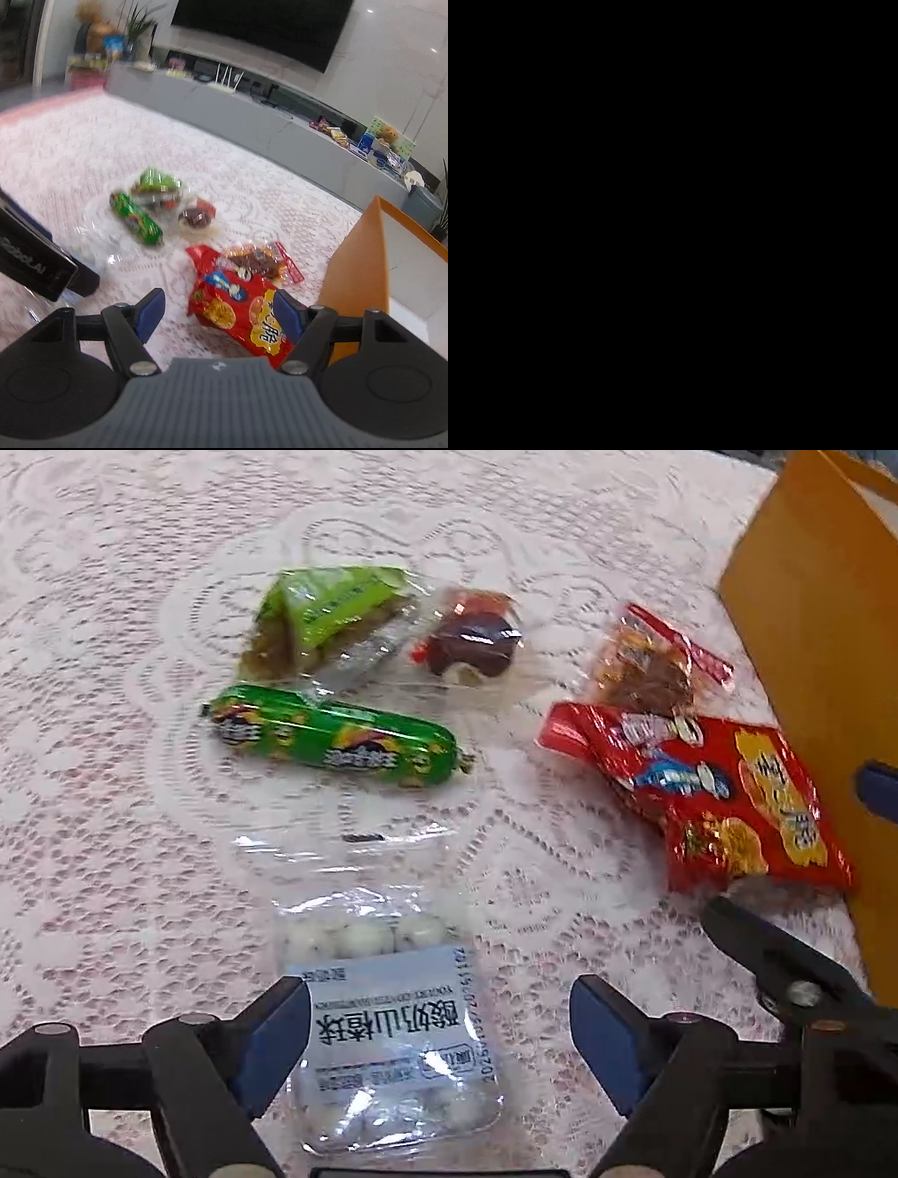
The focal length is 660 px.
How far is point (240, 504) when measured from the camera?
31.7 cm

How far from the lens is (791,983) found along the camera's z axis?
137mm

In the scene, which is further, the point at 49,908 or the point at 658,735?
the point at 658,735

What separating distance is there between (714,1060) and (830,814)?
0.775 ft

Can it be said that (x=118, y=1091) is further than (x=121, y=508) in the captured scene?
No

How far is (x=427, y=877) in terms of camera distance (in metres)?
0.223

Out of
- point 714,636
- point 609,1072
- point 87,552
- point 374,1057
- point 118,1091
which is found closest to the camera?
point 118,1091

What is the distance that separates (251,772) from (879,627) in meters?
0.269

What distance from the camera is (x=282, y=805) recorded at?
22.7cm

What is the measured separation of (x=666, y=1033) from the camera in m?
0.103

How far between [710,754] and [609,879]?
6.4 cm

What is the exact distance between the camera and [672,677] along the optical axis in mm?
290

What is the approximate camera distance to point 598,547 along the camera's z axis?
0.359 m

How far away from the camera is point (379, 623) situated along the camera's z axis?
0.232m

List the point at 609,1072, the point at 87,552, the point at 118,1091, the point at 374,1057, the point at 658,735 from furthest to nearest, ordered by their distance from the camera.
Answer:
the point at 87,552
the point at 658,735
the point at 374,1057
the point at 609,1072
the point at 118,1091

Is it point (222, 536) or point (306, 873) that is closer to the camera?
point (306, 873)

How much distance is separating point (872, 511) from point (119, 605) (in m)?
0.345

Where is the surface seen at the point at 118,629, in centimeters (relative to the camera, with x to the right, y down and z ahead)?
(-14.3, -8.1, 25.4)

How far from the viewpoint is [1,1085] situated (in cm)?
7.0

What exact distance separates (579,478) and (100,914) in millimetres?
396

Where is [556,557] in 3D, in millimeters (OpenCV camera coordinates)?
(60, -142, 343)

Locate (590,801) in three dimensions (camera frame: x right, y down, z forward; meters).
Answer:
(0.056, -0.005, 0.256)

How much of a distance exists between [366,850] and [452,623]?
93 mm
